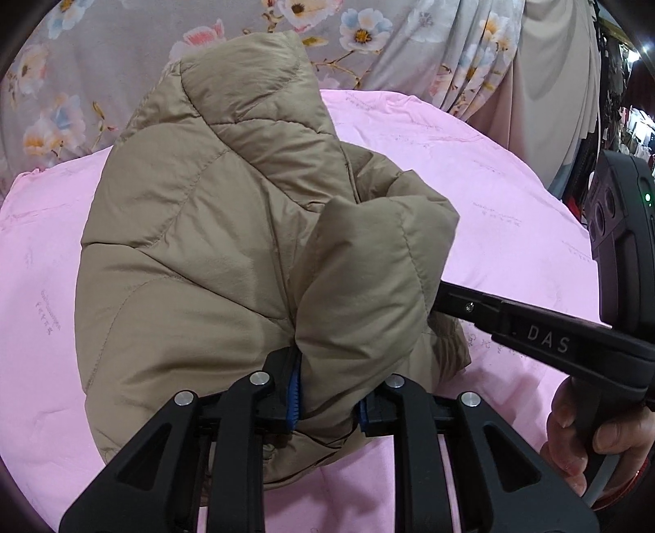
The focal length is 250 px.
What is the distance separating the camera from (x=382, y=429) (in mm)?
64

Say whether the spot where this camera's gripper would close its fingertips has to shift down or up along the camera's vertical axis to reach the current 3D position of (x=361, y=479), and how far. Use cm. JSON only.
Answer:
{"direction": "down", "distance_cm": 10.8}

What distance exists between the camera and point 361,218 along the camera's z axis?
0.070 metres

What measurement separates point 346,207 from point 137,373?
5.55 inches

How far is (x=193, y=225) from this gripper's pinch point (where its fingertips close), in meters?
0.108

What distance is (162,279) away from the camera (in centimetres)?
13.8

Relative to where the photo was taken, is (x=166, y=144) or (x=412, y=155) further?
(x=412, y=155)

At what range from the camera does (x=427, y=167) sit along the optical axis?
43.1 cm

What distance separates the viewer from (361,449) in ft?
0.456

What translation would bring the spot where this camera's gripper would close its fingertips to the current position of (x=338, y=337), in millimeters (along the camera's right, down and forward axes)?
(3, -14, -59)

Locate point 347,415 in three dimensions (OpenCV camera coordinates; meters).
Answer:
(0.007, 0.050, 0.074)

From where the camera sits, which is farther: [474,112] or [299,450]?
[474,112]

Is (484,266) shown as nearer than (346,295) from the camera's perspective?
No

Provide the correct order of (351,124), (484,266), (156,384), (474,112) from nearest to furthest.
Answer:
(156,384) < (484,266) < (351,124) < (474,112)

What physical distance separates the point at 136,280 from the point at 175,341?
0.055 metres

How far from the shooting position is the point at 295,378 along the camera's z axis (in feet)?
0.258

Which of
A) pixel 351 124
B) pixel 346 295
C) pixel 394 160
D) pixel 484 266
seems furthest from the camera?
pixel 351 124

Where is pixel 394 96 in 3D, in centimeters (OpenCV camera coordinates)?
(21.6, -54.9, 66.4)

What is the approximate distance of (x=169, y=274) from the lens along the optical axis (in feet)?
0.458

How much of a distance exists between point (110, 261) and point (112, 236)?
2.2 cm

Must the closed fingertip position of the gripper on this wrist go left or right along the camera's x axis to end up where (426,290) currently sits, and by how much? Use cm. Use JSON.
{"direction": "right", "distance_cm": 3.3}

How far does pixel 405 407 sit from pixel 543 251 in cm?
41.2

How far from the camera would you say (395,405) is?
6.9cm

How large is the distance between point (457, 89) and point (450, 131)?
0.233 m

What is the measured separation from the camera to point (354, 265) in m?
0.069

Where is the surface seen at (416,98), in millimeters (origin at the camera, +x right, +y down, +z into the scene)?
(300, -561, 673)

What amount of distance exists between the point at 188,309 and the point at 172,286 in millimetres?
20
